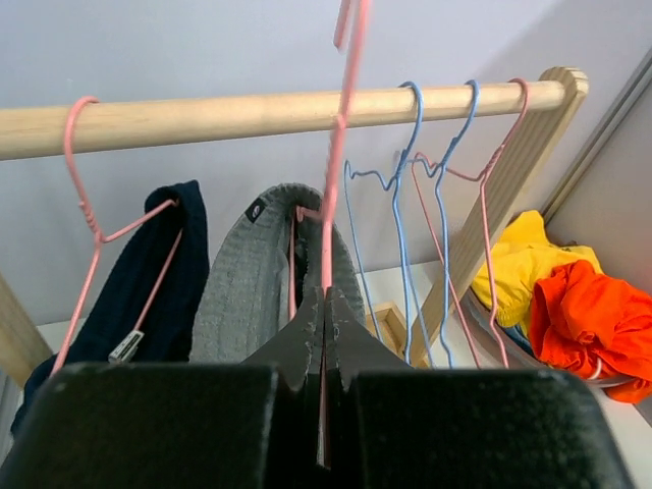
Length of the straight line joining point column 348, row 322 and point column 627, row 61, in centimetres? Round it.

approx 91 cm

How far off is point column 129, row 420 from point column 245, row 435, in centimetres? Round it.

Around 1 cm, point to point.

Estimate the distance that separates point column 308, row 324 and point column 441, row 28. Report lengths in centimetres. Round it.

Close to 60 cm.

